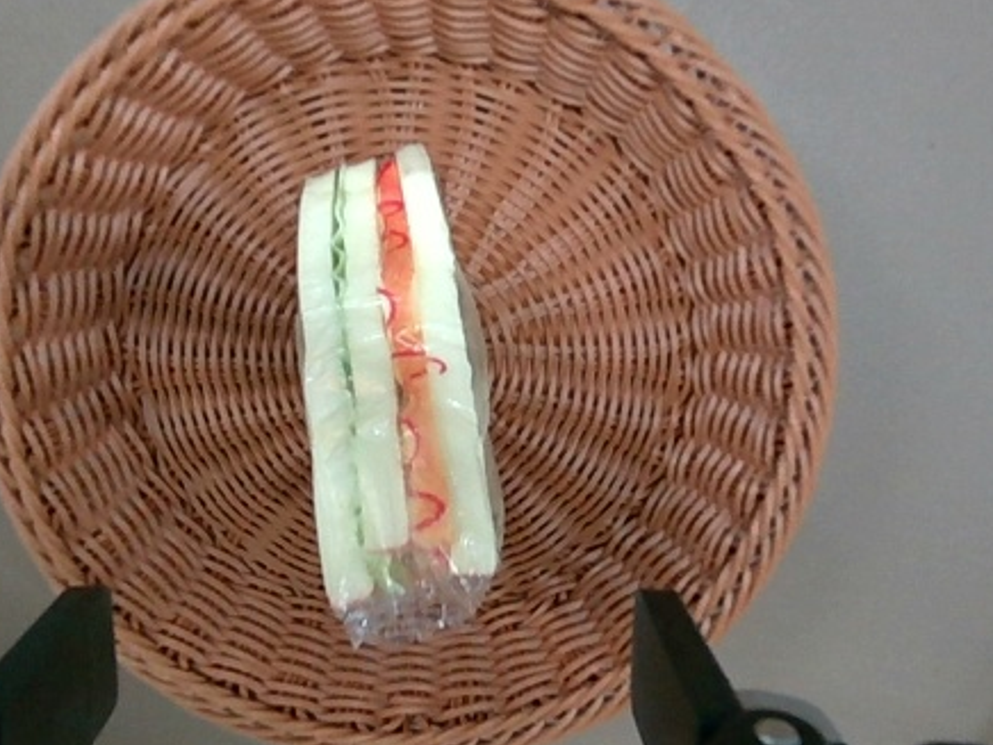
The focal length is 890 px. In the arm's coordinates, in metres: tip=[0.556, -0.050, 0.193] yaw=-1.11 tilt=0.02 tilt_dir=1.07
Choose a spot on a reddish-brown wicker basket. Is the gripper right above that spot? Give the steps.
Reddish-brown wicker basket: pixel (142, 124)
Where the gripper would land: (403, 472)
Offset right in the picture ≈ -0.093 m
Offset up in the picture ≈ 0.099 m
Picture right, in the arm's axes = (cos(yaw), sin(yaw)) = (cos(-1.11), sin(-1.11)) = (0.445, -0.896)
Picture up, in the arm's axes = (-sin(yaw), cos(yaw)) = (0.896, 0.445)
Move = offset right * picture right + offset up * picture up = -0.093 * (0.445, -0.896) + 0.099 * (0.896, 0.445) = (0.047, 0.127) m
Goal = tip + move = (0.556, -0.050) + (0.047, 0.127) = (0.603, 0.077) m
Length of the move = sqrt(0.047^2 + 0.127^2) = 0.135 m
Lined up (within 0.02 m)? 0.135 >= 0.02, so no
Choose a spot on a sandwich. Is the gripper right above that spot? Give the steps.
Sandwich: pixel (392, 399)
Where the gripper would land: (403, 472)
Offset right in the picture ≈ -0.004 m
Offset up in the picture ≈ 0.017 m
Picture right, in the arm's axes = (cos(yaw), sin(yaw)) = (cos(-1.11), sin(-1.11)) = (0.445, -0.896)
Picture up, in the arm's axes = (-sin(yaw), cos(yaw)) = (0.896, 0.445)
Move = offset right * picture right + offset up * picture up = -0.004 * (0.445, -0.896) + 0.017 * (0.896, 0.445) = (0.013, 0.011) m
Goal = tip + move = (0.556, -0.050) + (0.013, 0.011) = (0.569, -0.039) m
Length of the move = sqrt(0.013^2 + 0.011^2) = 0.017 m
Lined up (within 0.02 m)? 0.017 < 0.02, so yes
